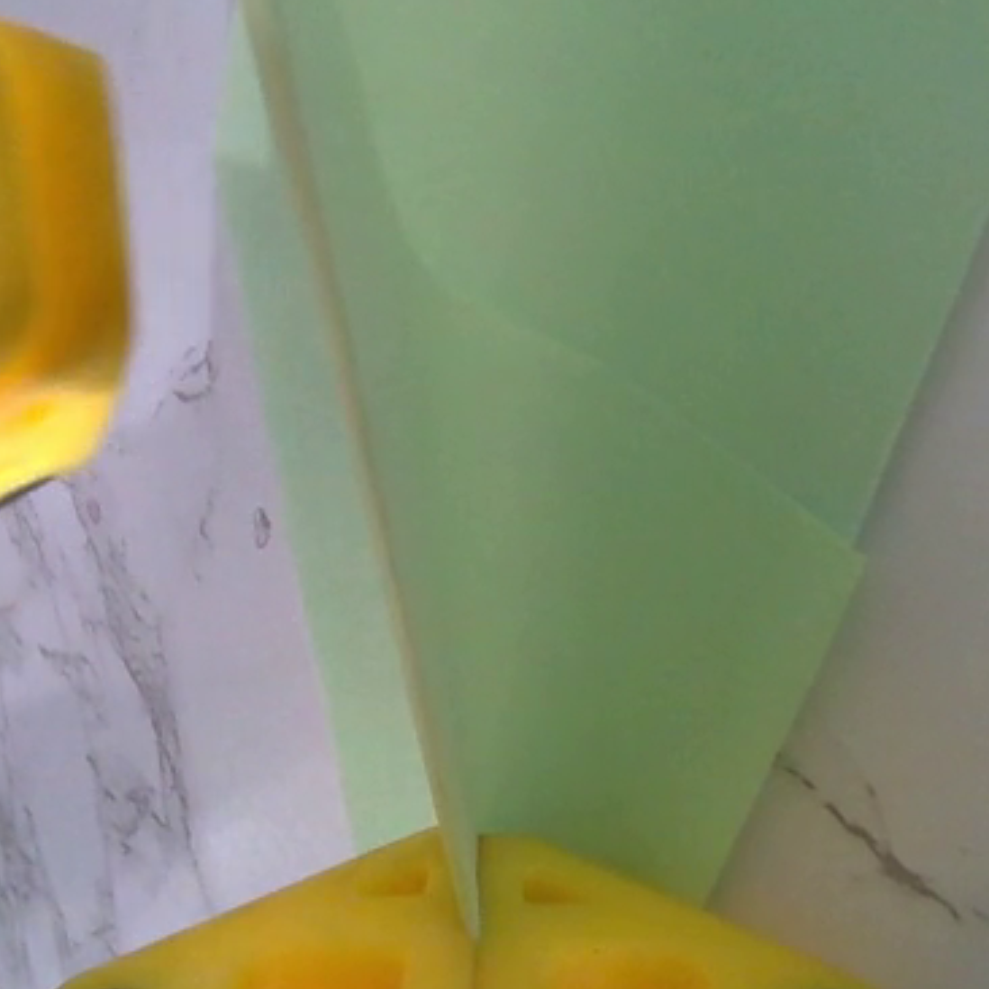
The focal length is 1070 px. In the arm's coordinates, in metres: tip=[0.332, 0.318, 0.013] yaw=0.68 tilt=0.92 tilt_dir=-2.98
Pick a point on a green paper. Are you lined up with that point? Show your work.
Green paper: pixel (652, 106)
Going straight down, the gripper lands at: (533, 871)
Offset right in the image: about 0.015 m
Offset up in the image: about 0.065 m
Image right, in the arm's axes = (cos(yaw), sin(yaw)) = (cos(0.68), sin(0.68)) = (0.778, 0.629)
Image up, in the arm's axes = (-sin(yaw), cos(yaw)) = (-0.629, 0.778)
Move = offset right * image right + offset up * image up = 0.015 * (0.778, 0.629) + 0.065 * (-0.629, 0.778) = (-0.029, 0.060) m
Goal = tip + move = (0.332, 0.318) + (-0.029, 0.060) = (0.303, 0.378) m
Length of the move = sqrt((-0.029)^2 + 0.060^2) = 0.067 m
Lined up (within 0.02 m)? 0.067 >= 0.02, so no
